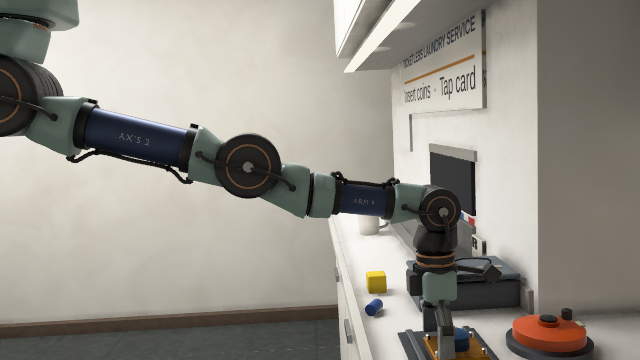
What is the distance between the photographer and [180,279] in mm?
3524

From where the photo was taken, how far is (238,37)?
3.356 m

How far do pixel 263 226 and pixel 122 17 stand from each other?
64.38 inches

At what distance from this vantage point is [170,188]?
11.329 ft

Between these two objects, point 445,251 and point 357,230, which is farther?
point 357,230

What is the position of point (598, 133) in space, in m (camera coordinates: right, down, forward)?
(0.546, -0.091, 1.012)

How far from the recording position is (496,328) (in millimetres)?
1008

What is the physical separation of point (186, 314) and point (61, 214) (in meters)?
1.070

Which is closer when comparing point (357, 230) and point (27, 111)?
point (27, 111)

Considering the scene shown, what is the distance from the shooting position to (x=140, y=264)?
350.5cm

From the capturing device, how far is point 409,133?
2.205 m

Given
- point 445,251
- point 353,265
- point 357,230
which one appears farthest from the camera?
point 357,230

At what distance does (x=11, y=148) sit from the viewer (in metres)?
3.396

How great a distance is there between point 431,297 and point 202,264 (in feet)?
9.493

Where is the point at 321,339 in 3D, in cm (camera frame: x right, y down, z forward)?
(0.9, 98.0, 317.1)

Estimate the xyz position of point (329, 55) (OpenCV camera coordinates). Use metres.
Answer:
(0.062, -0.816, 3.384)

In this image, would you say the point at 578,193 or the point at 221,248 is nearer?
the point at 578,193

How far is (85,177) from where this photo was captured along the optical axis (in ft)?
11.253

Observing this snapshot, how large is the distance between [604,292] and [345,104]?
2.517m

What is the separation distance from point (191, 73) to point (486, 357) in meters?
2.947

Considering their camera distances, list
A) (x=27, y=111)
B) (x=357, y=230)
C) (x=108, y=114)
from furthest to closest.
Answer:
(x=357, y=230)
(x=108, y=114)
(x=27, y=111)

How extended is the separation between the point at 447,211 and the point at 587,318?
1.549 ft

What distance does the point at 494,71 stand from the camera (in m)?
1.217
